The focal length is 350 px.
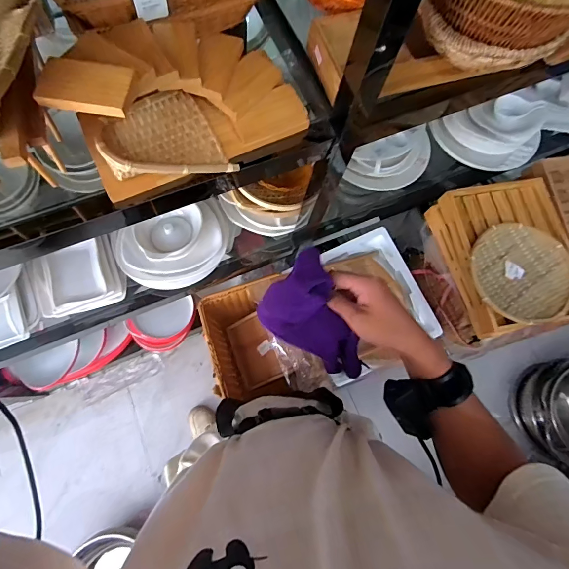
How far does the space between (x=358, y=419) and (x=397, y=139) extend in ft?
2.213

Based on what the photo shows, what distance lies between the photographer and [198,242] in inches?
32.90

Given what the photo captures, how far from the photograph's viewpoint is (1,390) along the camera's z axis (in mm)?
1193

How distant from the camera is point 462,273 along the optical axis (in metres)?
0.937

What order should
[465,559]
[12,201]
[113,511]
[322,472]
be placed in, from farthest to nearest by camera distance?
1. [113,511]
2. [12,201]
3. [322,472]
4. [465,559]

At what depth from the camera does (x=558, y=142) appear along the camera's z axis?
112.5 centimetres

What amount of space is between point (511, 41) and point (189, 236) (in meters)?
0.665

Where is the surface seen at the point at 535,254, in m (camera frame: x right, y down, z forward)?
(0.600, -0.076, 0.902)

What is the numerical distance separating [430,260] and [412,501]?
0.856m

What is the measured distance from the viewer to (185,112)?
0.478 metres

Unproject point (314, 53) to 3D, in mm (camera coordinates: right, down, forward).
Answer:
(42, -351, 530)

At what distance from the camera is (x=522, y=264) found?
2.981 feet

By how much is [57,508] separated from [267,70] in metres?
1.437

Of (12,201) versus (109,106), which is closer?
(109,106)

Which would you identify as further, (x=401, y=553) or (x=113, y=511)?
(x=113, y=511)

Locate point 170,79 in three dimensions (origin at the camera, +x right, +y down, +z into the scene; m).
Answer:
(-0.144, -0.257, 0.424)

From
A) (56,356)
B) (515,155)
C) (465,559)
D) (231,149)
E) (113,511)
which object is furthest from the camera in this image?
(113,511)

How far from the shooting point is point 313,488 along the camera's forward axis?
0.955 ft

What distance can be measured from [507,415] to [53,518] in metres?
1.657

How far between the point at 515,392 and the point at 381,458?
49.71 inches

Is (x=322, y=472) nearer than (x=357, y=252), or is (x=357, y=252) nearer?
(x=322, y=472)

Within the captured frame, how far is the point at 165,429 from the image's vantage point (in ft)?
4.510

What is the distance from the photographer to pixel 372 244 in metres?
1.048
